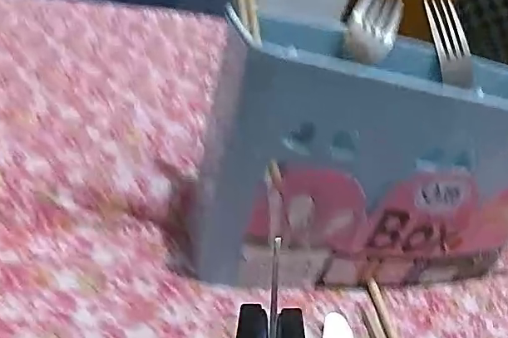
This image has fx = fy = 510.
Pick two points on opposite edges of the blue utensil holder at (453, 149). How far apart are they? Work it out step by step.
Real size ≈ 11.7 cm
Opposite edges: (356, 283), (388, 56)
Size in the image = √((388 - 356)² + (283 - 56)²) = 229 px
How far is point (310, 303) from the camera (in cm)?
23.8
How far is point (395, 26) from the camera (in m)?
0.250
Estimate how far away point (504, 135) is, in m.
0.220
